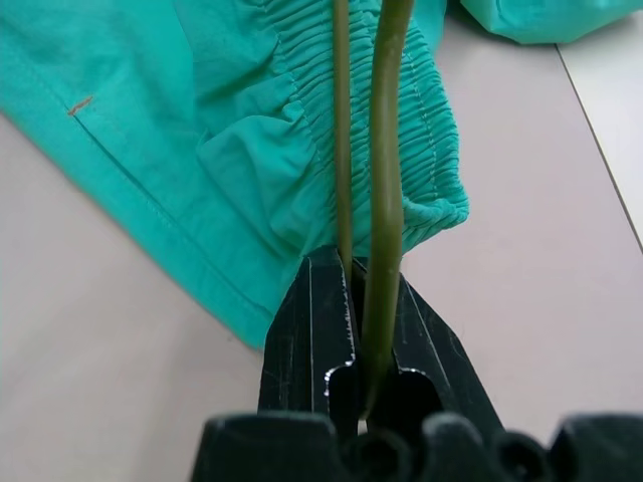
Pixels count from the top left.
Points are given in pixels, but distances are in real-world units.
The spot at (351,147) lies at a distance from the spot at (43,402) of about 0.120 m.
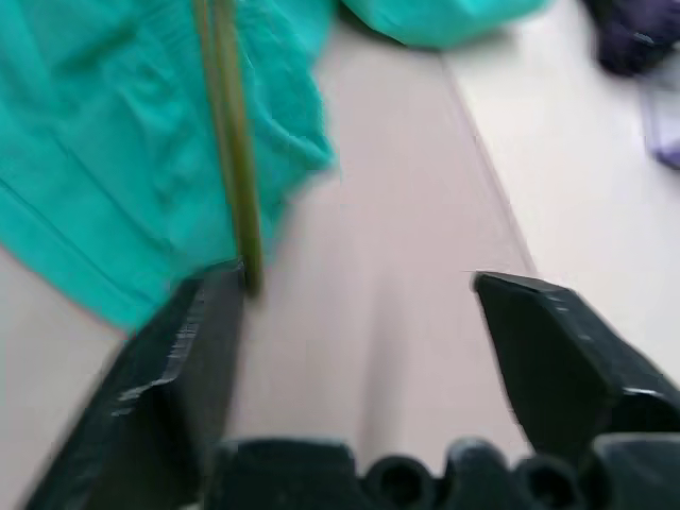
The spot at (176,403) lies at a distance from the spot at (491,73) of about 0.299 m.
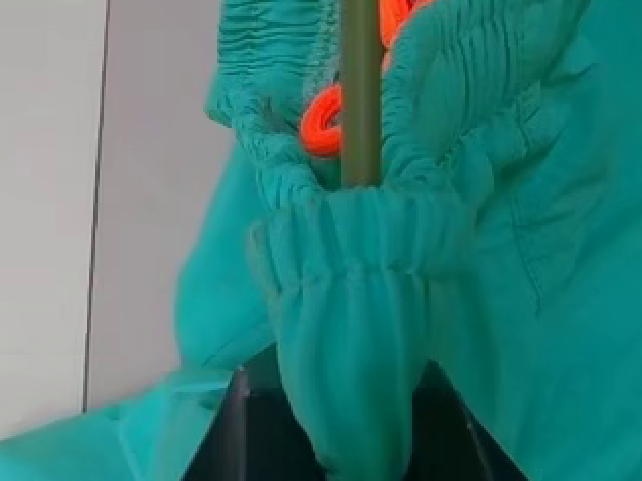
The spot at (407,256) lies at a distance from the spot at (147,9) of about 0.301 m.
